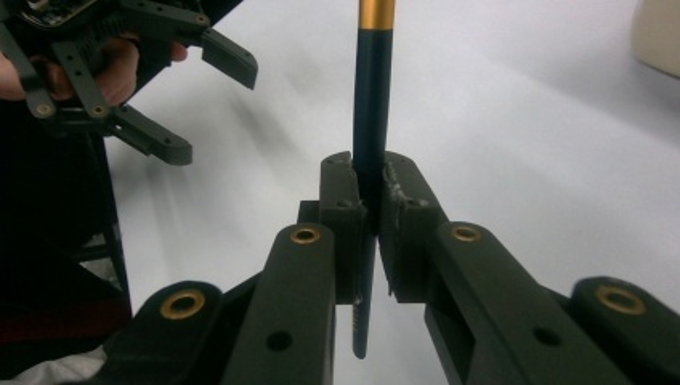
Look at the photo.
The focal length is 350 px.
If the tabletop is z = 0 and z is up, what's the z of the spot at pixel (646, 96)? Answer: roughly 0 mm
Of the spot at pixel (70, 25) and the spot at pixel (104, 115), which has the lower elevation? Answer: the spot at pixel (104, 115)
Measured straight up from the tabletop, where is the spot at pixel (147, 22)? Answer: roughly 104 mm
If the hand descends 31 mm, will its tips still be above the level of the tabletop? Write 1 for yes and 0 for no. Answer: 1
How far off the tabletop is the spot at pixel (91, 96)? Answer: roughly 107 mm
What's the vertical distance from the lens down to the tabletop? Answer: roughly 163 mm
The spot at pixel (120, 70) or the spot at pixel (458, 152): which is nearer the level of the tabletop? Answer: the spot at pixel (458, 152)
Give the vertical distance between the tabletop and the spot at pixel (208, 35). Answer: roughly 81 mm
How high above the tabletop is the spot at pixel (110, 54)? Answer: roughly 100 mm
